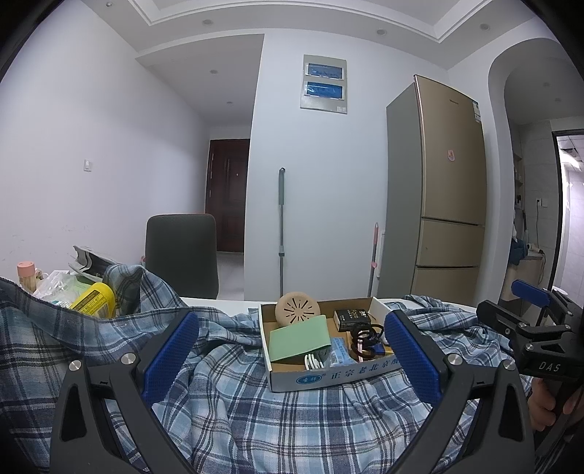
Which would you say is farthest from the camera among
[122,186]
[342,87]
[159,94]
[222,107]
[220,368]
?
[222,107]

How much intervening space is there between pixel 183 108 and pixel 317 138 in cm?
240.3

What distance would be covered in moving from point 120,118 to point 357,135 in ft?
6.651

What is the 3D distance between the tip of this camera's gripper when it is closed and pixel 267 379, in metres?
0.182

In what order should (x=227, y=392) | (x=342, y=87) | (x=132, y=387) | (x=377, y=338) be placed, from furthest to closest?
(x=342, y=87), (x=377, y=338), (x=227, y=392), (x=132, y=387)

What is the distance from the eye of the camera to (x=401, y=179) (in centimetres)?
120.3

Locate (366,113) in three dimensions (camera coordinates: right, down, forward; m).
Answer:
(0.531, -0.940, 1.332)

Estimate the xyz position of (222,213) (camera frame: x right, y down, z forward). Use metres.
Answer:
(-1.285, -0.605, 4.003)

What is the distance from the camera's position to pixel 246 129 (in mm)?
3745

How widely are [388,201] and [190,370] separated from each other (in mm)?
1495

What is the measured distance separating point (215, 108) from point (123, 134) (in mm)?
1913

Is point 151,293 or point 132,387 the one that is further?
point 151,293

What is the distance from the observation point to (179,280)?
100.4 centimetres

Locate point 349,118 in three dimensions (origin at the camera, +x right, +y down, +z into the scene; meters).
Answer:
(0.401, -0.885, 1.341)

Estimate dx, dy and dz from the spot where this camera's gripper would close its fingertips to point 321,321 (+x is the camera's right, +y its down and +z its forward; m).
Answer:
(0.046, 0.083, 0.202)

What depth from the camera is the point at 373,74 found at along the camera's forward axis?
49.76 inches

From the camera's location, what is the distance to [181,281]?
1.010 m

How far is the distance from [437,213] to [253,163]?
114.5cm

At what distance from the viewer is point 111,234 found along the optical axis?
1.520m

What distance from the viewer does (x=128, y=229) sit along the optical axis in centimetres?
178.9

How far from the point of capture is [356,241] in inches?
58.54

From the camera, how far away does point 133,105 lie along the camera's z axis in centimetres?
144.1

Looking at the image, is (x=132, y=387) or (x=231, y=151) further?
(x=231, y=151)

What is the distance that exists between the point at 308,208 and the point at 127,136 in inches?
72.64

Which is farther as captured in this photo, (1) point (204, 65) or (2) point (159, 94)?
(2) point (159, 94)

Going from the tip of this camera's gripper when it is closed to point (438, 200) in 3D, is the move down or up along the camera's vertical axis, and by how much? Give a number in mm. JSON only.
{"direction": "up", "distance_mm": 267}

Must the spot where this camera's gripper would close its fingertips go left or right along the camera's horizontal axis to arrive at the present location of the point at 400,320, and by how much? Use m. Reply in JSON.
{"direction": "right", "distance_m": 0.051}
